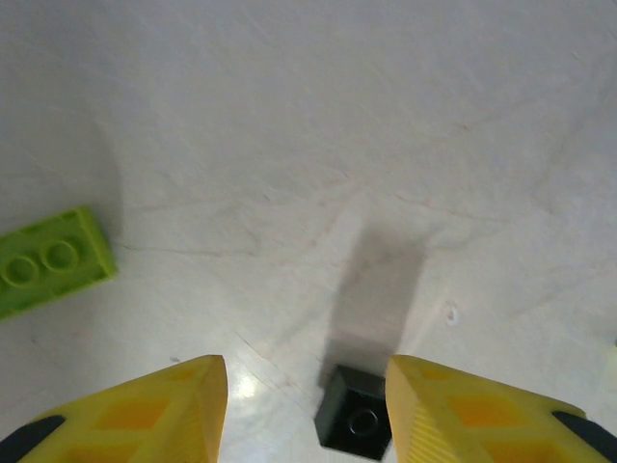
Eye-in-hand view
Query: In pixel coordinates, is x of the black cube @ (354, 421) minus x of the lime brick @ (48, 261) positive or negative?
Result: Positive.
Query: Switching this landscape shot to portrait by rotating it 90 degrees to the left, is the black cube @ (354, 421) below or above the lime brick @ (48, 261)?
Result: Above.
